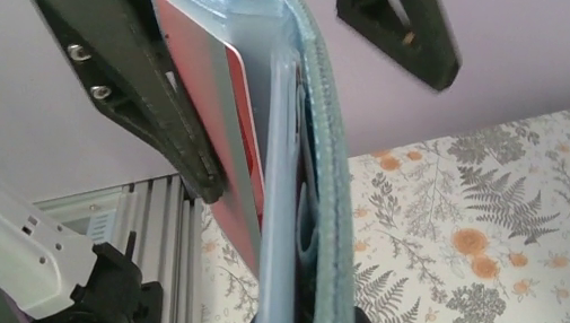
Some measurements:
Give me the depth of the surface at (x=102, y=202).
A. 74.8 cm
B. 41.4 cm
A

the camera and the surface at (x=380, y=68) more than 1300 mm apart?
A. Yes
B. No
B

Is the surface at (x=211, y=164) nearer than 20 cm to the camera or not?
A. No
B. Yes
B

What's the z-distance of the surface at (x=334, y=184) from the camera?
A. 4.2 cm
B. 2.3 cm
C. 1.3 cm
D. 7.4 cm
D

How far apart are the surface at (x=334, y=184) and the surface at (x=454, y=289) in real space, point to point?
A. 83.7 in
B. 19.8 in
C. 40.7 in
B

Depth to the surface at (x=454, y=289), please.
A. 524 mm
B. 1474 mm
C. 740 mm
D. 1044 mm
A

